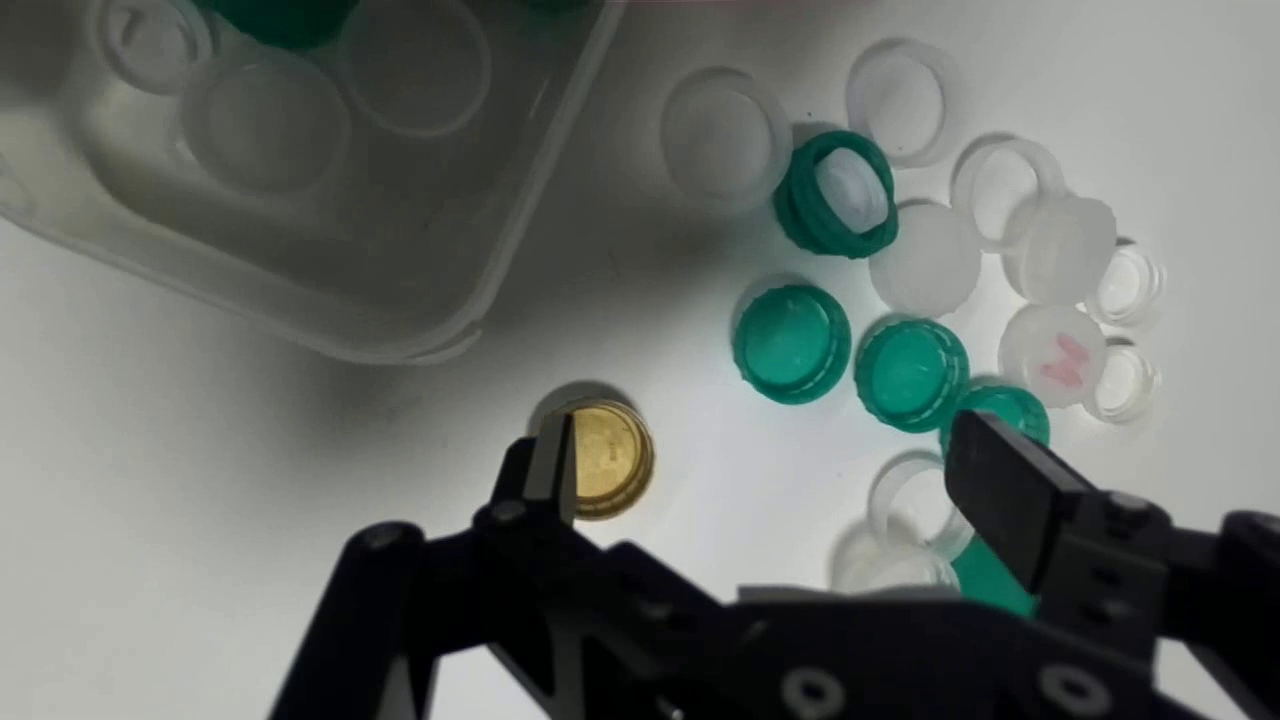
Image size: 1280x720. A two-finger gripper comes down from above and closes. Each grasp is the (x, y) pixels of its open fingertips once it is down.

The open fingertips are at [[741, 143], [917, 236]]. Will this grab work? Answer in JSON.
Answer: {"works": true}

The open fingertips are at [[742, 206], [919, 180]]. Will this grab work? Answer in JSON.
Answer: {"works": true}

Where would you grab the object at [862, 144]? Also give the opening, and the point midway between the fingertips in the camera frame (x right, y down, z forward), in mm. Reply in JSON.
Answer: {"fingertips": [[818, 99], [843, 291]], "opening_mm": 63, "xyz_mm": [67, -53, 226]}

